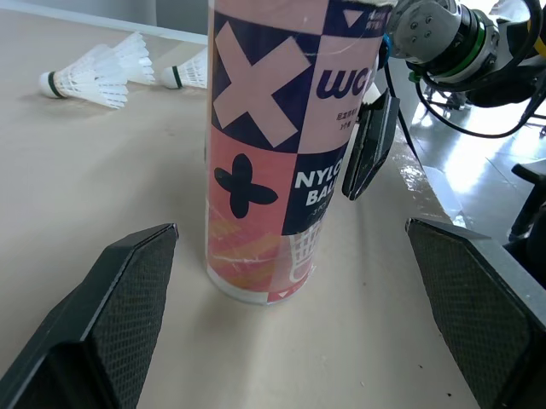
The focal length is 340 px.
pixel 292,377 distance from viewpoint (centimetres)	15
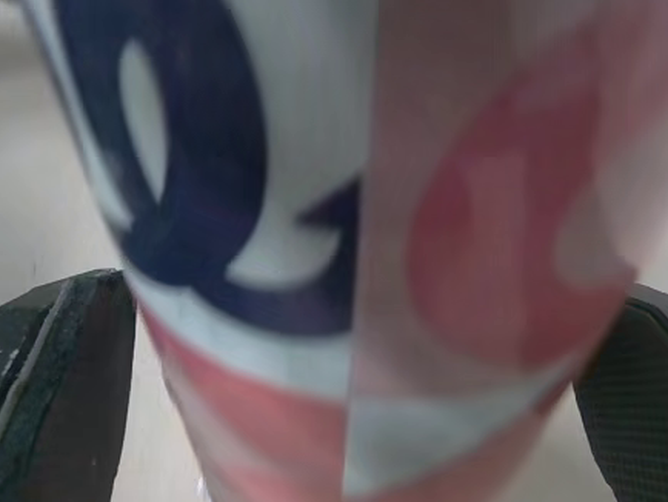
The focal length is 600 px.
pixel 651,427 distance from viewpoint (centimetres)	8
